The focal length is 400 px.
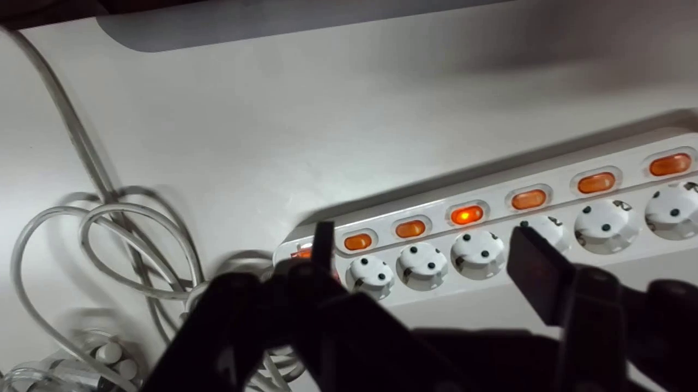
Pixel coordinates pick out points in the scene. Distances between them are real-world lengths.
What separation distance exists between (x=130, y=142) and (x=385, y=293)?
0.852 ft

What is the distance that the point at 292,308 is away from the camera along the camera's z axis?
0.115 m

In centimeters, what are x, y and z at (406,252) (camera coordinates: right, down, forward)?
(4.3, 4.3, 31.5)

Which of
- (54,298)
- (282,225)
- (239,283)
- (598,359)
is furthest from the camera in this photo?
(54,298)

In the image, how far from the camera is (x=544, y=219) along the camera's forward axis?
278mm

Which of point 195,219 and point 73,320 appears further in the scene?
point 73,320

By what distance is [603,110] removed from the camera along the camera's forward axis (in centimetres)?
27.6

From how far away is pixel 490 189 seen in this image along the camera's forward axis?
27.7cm

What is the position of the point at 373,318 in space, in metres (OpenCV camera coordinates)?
(0.005, 0.027, 0.091)

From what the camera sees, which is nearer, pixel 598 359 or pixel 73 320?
pixel 598 359

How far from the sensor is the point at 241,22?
30.9 centimetres

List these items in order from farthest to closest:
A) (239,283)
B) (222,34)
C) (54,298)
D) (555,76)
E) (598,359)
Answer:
(54,298) > (222,34) > (555,76) > (239,283) > (598,359)

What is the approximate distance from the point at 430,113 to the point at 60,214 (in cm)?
35.6

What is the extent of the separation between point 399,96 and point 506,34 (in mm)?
83

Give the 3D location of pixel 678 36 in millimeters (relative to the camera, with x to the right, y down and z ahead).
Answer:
(208, -104, 256)

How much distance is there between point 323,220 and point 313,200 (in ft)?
0.062

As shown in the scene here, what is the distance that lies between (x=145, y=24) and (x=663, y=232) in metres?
0.416

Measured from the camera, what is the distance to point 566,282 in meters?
0.123

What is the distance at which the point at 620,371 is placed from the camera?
0.244 ft

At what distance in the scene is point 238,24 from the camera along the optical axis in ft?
1.016

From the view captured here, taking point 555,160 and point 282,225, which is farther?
point 282,225

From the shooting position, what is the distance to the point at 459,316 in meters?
0.344

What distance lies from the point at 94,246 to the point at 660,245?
0.480 metres
